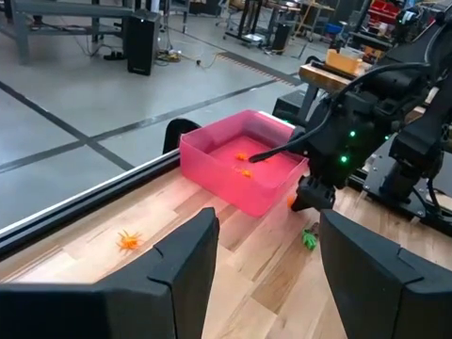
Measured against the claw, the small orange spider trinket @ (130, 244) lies left.
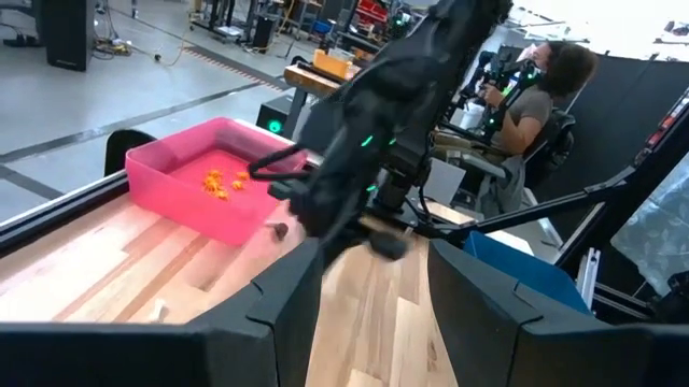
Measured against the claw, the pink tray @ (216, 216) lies left.
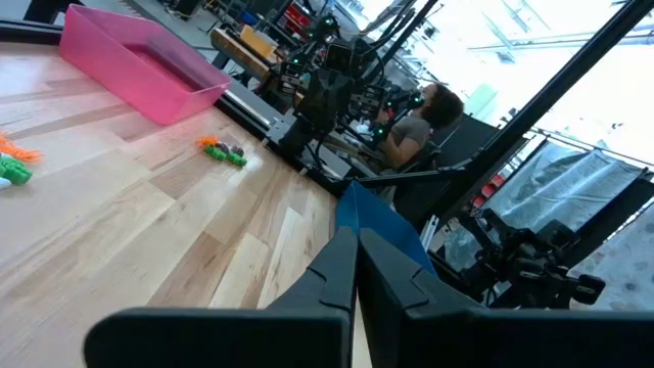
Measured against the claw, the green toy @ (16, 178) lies left.
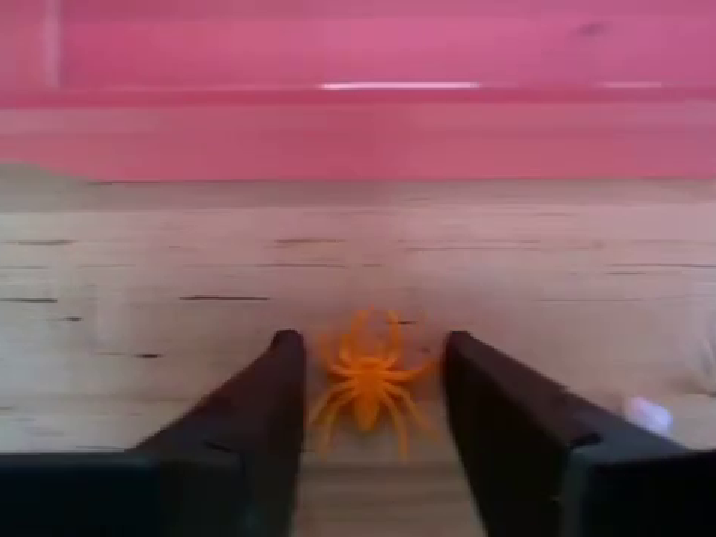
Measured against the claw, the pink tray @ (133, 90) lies left.
